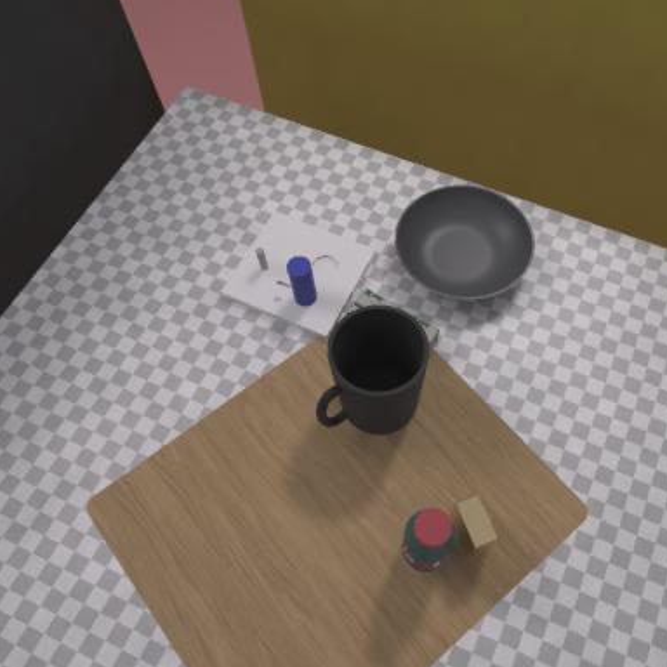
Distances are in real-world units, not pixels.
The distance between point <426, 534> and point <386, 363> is 23.2 centimetres.
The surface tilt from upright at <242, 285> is 90°.
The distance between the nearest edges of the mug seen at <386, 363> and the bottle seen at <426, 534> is 9.8 centimetres.
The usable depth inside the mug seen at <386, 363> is 11.4 centimetres.
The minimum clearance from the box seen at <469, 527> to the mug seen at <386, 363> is 10.1 centimetres.
